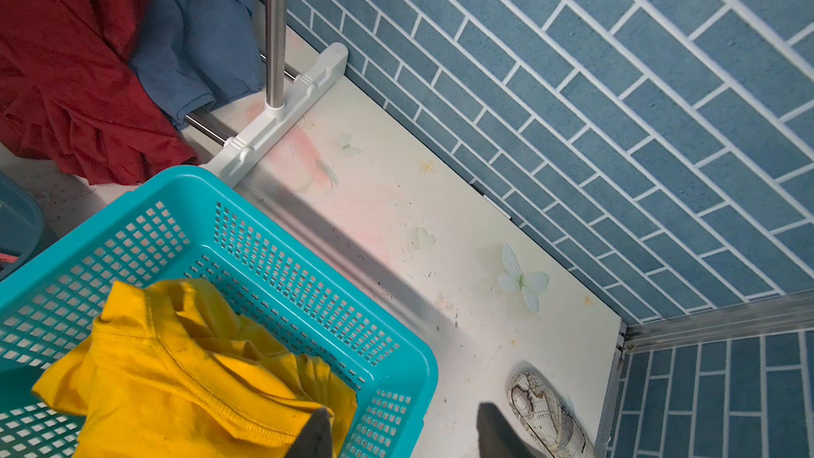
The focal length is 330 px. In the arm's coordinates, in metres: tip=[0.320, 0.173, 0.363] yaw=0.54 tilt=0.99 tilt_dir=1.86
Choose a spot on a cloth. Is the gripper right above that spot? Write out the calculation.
Cloth: pixel (195, 398)
Going straight down, the gripper lands at: (296, 417)
Offset right in the image: about -0.092 m
Offset up in the image: about 0.012 m
Image right, in the arm's axes = (cos(yaw), sin(yaw)) = (cos(0.54), sin(0.54)) = (0.858, 0.514)
Image up, in the arm's axes = (-sin(yaw), cos(yaw)) = (-0.514, 0.858)
Move = offset right * image right + offset up * image up = -0.092 * (0.858, 0.514) + 0.012 * (-0.514, 0.858) = (-0.085, -0.037) m
Target = tip + move = (0.320, 0.173) + (-0.085, -0.037) = (0.235, 0.136) m
Length of the move = sqrt((-0.085)^2 + (-0.037)^2) = 0.093 m
Lined up (within 0.02 m)? 0.093 >= 0.02, so no
